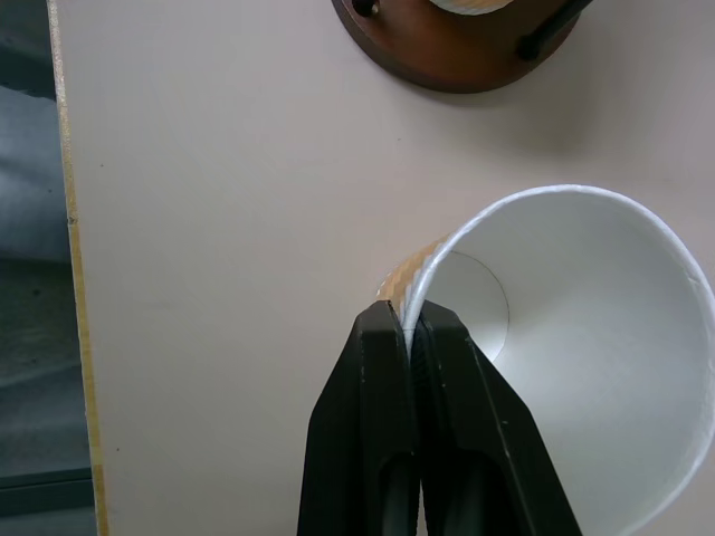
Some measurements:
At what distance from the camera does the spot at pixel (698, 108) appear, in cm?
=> Roughly 20.1 centimetres.
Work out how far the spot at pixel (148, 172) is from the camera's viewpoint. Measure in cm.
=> Roughly 17.2 centimetres.
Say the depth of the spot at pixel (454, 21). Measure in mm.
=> Roughly 179 millimetres.
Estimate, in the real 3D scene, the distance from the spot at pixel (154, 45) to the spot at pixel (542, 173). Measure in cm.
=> Roughly 16.9 centimetres.
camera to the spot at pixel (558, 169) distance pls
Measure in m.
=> Roughly 0.194 metres.
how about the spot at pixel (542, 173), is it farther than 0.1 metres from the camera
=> Yes.
